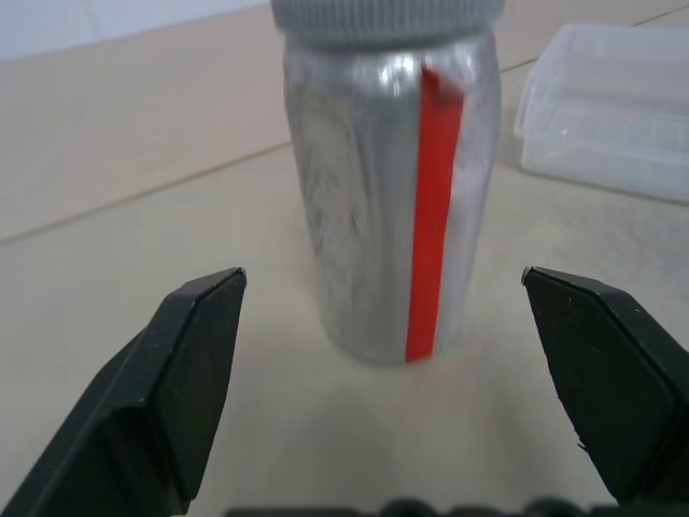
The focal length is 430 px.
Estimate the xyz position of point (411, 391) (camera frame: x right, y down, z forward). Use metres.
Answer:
(0.020, 0.038, 0.125)

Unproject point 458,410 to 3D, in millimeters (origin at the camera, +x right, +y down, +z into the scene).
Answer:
(31, 42, 118)

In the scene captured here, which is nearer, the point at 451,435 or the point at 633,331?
the point at 633,331

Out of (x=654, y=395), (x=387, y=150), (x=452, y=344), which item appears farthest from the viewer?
(x=452, y=344)

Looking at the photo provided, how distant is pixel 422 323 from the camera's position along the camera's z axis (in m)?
0.123

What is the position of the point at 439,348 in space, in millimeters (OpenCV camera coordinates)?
(30, 27, 133)

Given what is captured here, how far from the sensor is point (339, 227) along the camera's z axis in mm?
107

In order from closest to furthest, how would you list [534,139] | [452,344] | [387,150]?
[387,150]
[452,344]
[534,139]

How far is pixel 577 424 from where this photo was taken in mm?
82

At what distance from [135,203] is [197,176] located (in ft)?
0.115

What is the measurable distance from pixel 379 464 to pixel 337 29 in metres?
0.100

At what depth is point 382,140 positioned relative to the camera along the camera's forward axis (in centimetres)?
8.6

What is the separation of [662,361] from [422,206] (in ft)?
0.172

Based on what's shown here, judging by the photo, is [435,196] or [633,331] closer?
[633,331]

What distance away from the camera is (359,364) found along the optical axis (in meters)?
0.134

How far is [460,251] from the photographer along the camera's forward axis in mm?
112

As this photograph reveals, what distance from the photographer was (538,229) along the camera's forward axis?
0.178 m

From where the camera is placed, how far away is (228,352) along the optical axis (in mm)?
91

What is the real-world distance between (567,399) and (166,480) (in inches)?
2.99

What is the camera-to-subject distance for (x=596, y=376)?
75 mm
